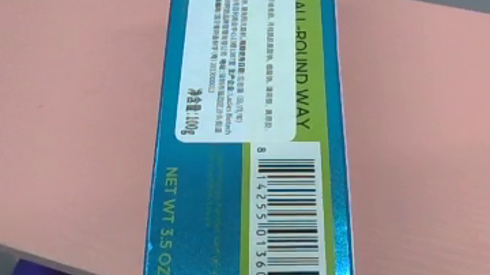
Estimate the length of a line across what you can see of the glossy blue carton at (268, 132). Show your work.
Real size ~ 4.5 cm
Endpoints: (158, 132), (343, 132)
Apparent size = 343 - 158 = 185 px
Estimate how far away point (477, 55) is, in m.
0.24
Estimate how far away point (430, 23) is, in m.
0.25
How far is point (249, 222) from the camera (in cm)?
11.9
